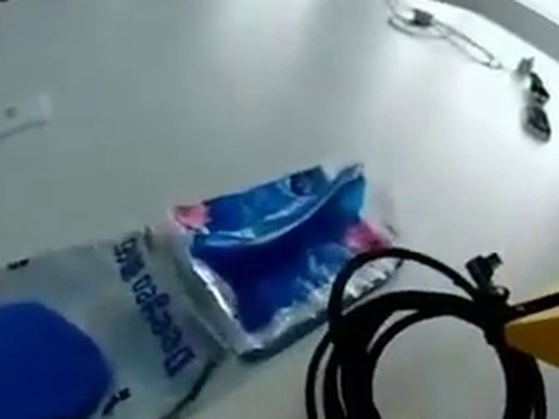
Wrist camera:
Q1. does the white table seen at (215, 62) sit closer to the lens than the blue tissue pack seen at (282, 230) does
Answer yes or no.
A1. No

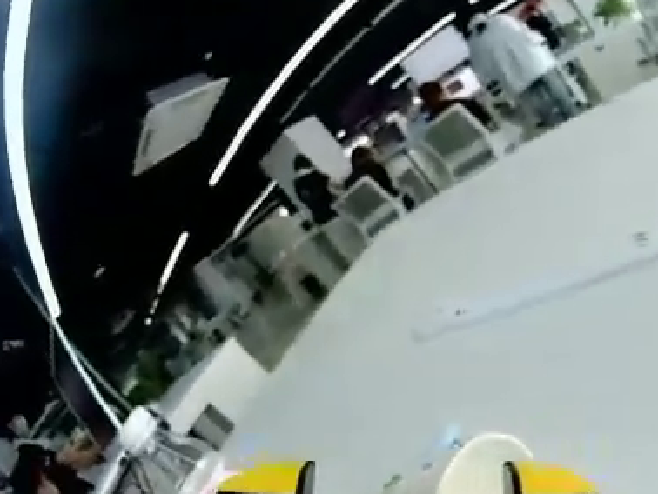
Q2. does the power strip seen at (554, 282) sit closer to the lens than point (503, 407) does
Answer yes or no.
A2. No

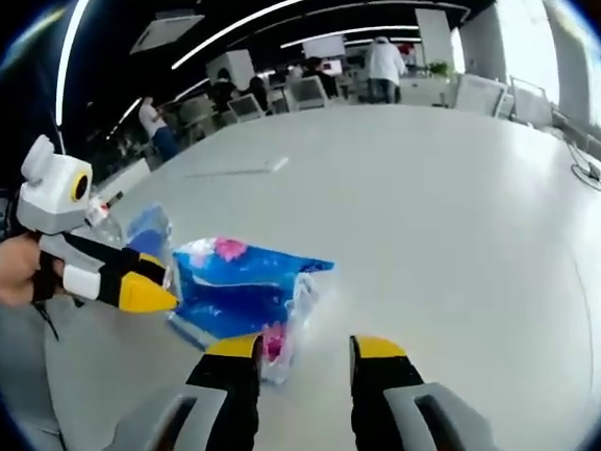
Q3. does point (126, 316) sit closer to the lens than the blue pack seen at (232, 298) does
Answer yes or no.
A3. No

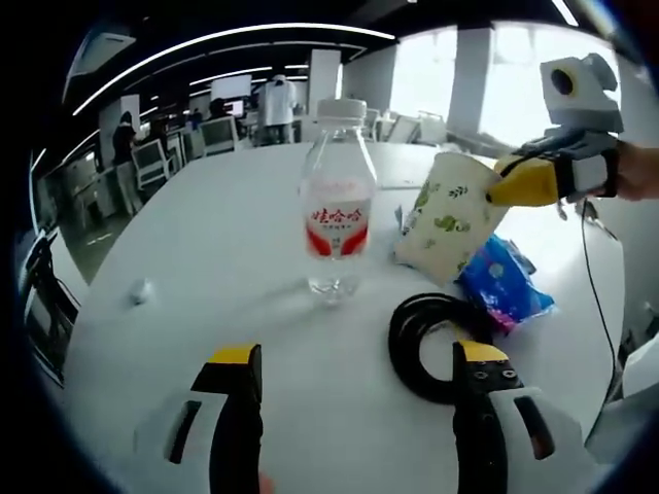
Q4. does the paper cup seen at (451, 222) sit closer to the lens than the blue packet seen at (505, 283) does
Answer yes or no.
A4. Yes

